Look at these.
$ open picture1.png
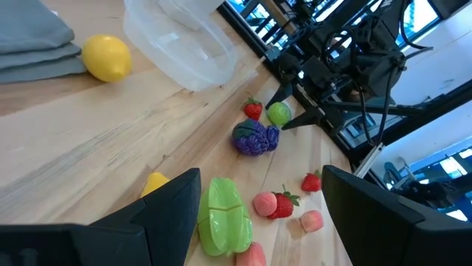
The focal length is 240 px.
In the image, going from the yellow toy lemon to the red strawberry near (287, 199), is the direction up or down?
Down.
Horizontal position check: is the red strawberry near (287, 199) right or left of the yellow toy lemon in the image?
Right.
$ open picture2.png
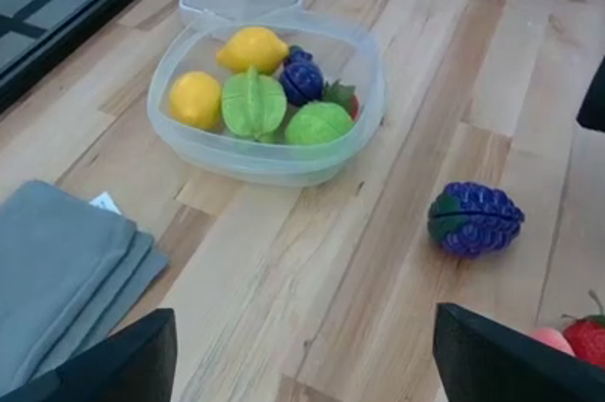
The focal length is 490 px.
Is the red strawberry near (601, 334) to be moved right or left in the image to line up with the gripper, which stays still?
Left.
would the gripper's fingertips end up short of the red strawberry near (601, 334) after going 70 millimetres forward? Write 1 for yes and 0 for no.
1
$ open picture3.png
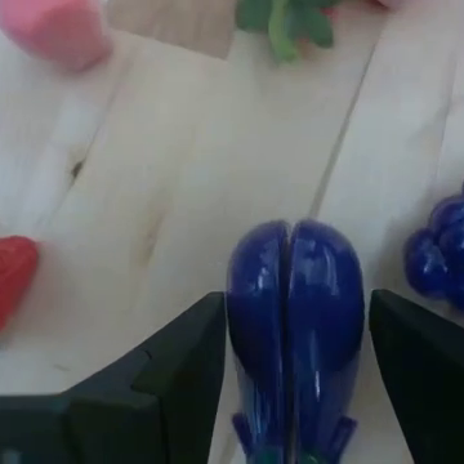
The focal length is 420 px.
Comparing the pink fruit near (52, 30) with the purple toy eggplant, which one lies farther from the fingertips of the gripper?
The pink fruit.
